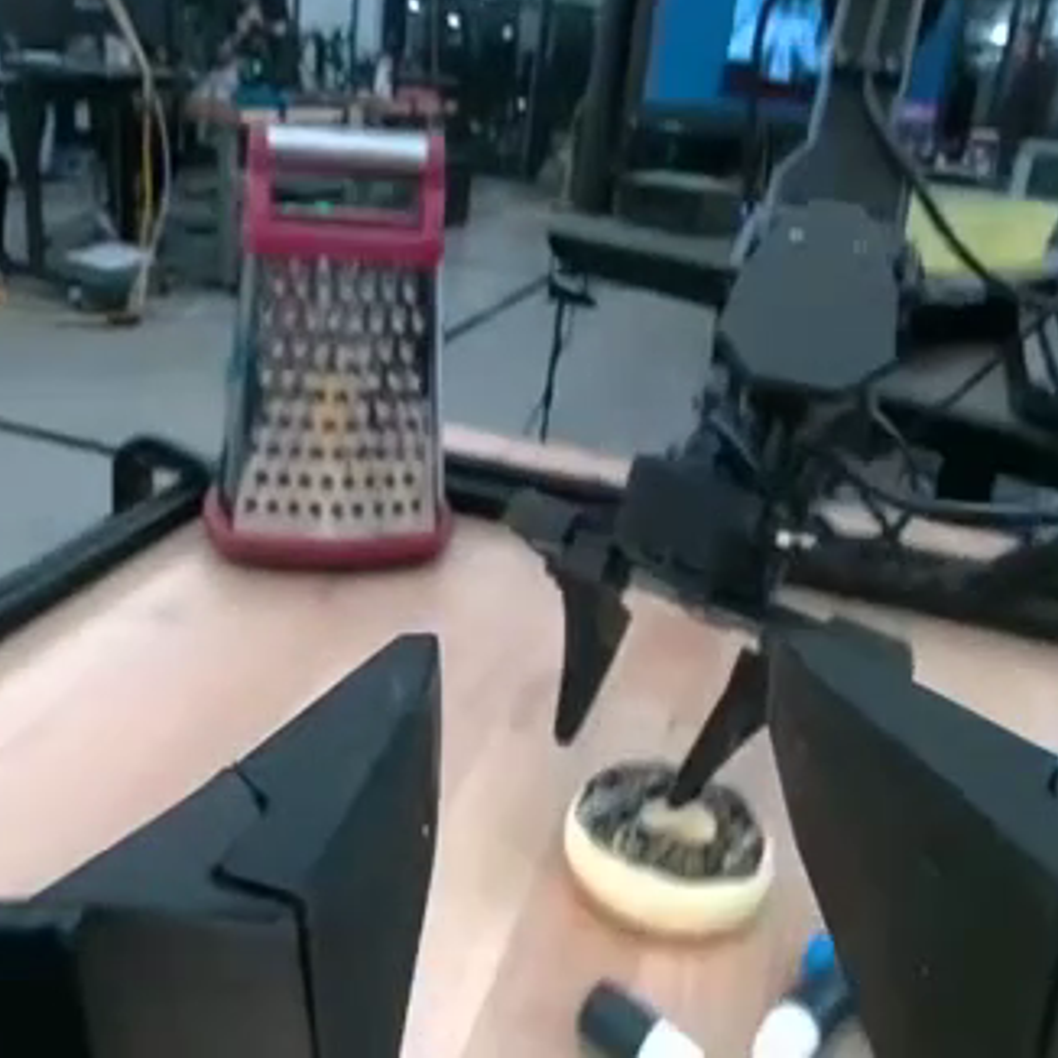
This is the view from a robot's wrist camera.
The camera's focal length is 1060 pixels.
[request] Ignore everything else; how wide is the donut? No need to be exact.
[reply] 0.05 meters
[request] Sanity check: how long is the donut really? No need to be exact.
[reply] 0.08 meters
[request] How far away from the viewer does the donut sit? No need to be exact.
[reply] 0.39 meters
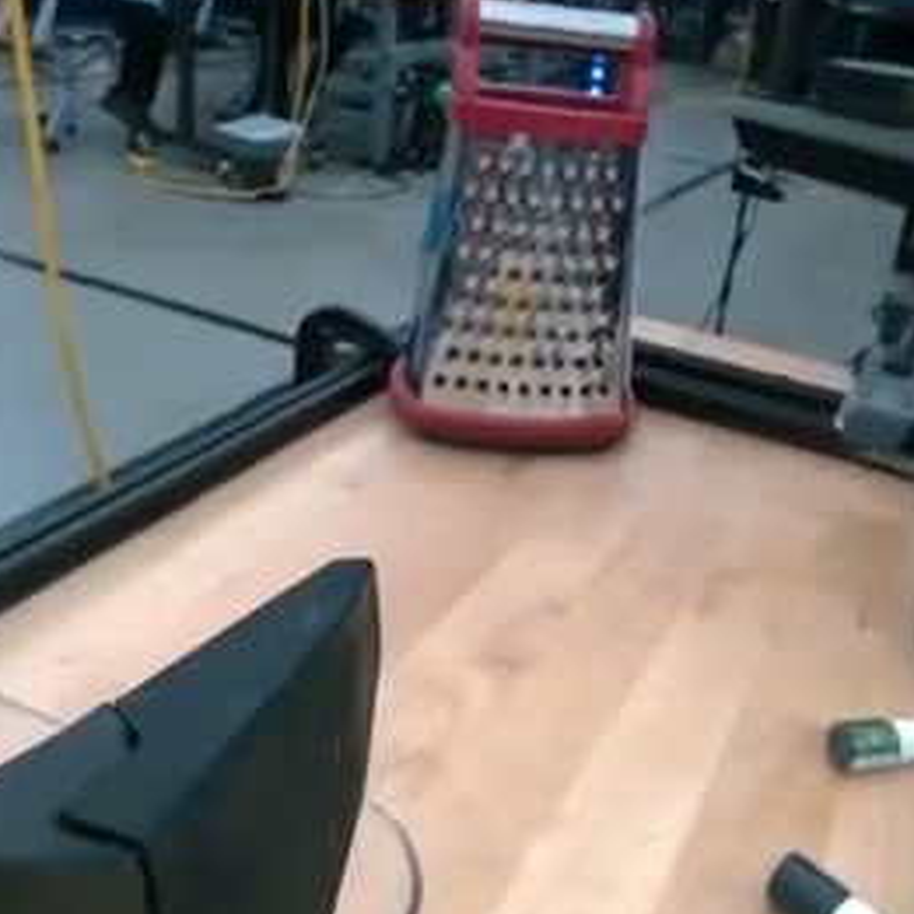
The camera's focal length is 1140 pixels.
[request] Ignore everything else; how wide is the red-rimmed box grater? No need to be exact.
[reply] 0.12 meters
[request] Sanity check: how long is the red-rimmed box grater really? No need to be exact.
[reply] 0.25 meters
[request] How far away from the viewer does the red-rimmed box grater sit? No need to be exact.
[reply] 0.67 meters
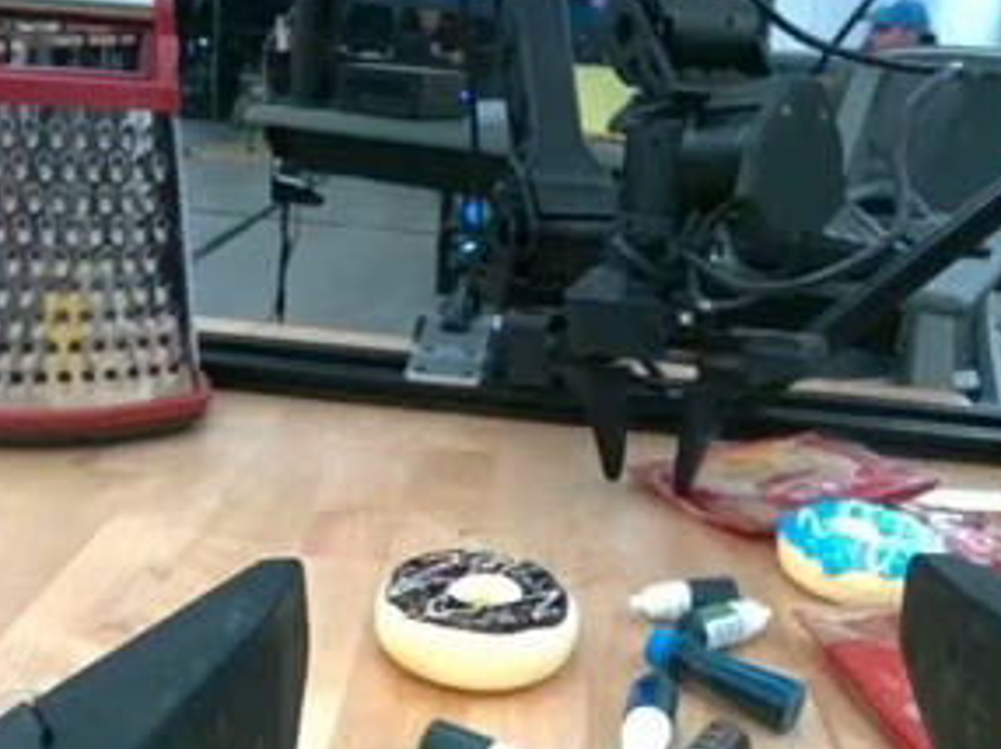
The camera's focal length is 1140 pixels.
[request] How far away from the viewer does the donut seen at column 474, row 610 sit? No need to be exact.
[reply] 0.45 meters
